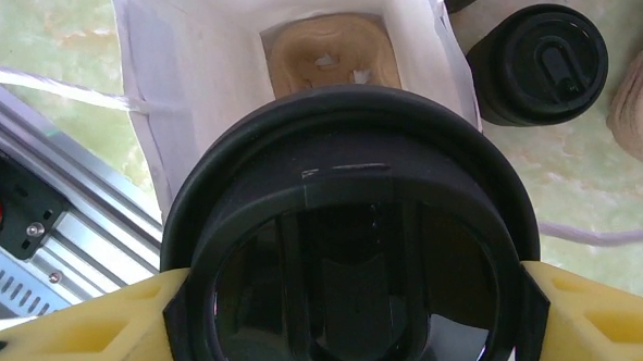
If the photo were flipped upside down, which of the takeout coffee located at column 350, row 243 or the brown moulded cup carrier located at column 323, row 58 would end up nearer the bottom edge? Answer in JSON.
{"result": "the brown moulded cup carrier"}

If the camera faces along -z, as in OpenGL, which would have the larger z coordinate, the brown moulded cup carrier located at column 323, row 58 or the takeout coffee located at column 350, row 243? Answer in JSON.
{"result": "the takeout coffee"}

